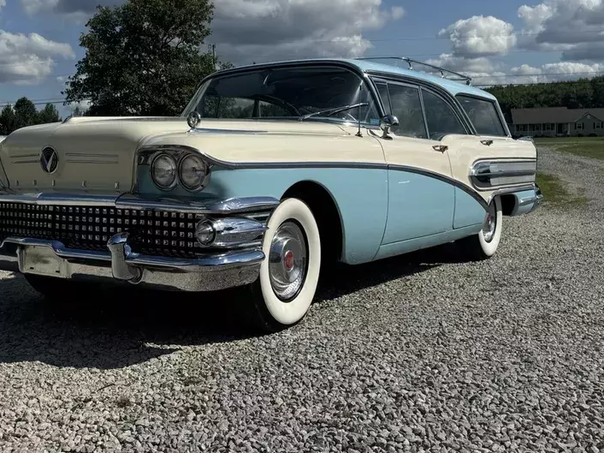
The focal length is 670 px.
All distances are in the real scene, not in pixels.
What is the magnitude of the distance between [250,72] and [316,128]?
1144 millimetres

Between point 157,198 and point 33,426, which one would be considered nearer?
point 33,426

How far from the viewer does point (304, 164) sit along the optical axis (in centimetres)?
391

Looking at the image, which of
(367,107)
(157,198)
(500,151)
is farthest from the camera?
(500,151)

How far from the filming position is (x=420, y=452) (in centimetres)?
253

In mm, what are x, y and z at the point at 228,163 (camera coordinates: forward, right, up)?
(3373, -372, 317)

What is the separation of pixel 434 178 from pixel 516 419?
2.69 metres

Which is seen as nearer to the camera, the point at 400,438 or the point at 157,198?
the point at 400,438

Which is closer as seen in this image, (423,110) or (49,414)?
(49,414)

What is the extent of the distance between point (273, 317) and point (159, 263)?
2.81ft

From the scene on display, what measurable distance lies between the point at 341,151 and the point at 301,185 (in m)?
0.42

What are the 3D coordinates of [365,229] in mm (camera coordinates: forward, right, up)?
(4480, 410, -13)

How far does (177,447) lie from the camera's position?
2540mm

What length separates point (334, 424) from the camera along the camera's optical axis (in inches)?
109

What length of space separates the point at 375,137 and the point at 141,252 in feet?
6.47

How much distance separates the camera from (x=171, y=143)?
11.0ft

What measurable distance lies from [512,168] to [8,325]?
195 inches

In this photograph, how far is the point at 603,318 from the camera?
441 cm

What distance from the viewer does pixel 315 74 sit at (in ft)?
16.4

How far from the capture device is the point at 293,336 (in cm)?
394

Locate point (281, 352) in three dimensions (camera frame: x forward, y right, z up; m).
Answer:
(3.64, -0.11, -0.67)

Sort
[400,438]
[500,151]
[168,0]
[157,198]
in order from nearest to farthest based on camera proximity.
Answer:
[400,438] → [157,198] → [500,151] → [168,0]

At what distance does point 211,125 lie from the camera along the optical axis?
3.97 meters
